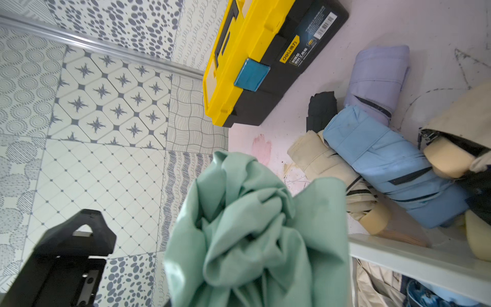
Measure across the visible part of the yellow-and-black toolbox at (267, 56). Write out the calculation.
Real span ≈ 21.0 cm
Edges: (223, 20), (295, 79)
Span in the image = √((295 − 223)² + (79 − 20)²) = 93 px
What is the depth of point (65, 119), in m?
0.559
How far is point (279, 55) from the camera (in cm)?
35.4
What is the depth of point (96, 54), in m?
0.626
